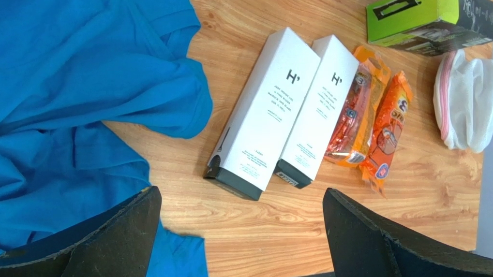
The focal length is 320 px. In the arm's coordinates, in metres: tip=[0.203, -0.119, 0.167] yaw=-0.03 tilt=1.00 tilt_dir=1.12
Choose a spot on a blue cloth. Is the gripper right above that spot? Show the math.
Blue cloth: at (38, 87)
Going straight down, the gripper lands at: (149, 174)
Error right in the image ≈ -0.084 m
Error up in the image ≈ 0.062 m
Image right, in the arm's axes = (cos(yaw), sin(yaw)) = (cos(-0.03), sin(-0.03)) = (1.000, -0.030)
Image up, in the arm's axes = (-sin(yaw), cos(yaw)) = (0.030, 1.000)
Move = error right × image right + error up × image up = -0.084 × (1.000, -0.030) + 0.062 × (0.030, 1.000) = (-0.082, 0.065) m
New position = tip + move = (0.203, -0.119) + (-0.082, 0.065) = (0.121, -0.054) m
Distance to move = √((-0.082)² + 0.065²) = 0.105 m
Lined up (within 0.02 m)? 0.105 ≥ 0.02, so no
